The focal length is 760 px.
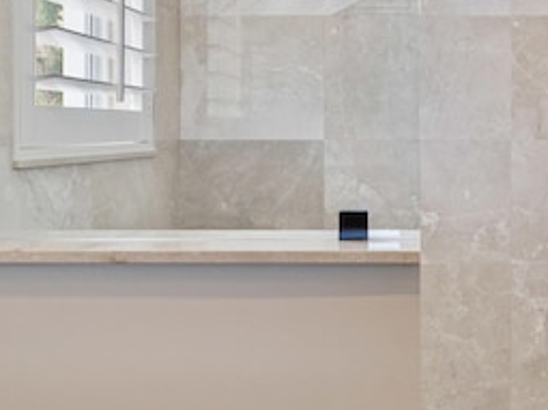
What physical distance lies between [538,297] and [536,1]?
2.62 ft

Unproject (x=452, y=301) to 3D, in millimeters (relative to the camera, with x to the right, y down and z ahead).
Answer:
(487, 263, 2058)

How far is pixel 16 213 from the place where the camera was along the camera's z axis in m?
1.32

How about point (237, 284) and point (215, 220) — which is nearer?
point (237, 284)

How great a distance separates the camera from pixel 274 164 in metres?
1.36

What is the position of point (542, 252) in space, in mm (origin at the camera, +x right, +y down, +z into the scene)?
(721, 130, 1983)

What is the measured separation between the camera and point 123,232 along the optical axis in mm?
1233

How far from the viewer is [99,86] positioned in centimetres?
145

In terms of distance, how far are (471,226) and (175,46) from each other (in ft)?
3.22

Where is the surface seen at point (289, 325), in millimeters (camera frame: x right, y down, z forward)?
(25, 161, 1067)

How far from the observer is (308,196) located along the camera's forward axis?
128 centimetres

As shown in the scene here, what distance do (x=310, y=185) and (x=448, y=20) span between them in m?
0.91

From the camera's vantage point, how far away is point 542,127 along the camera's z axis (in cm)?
195

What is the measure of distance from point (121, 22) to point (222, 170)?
335mm

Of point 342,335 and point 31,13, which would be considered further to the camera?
point 31,13

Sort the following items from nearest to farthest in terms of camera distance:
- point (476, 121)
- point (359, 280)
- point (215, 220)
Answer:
point (359, 280) → point (215, 220) → point (476, 121)

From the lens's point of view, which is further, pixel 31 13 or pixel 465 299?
pixel 465 299

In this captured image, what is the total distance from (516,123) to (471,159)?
16 cm

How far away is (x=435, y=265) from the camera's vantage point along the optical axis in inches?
81.2

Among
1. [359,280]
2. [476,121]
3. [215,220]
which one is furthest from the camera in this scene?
[476,121]

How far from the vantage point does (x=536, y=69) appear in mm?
1935

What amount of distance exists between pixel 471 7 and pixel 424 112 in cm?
31

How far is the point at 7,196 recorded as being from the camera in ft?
4.40
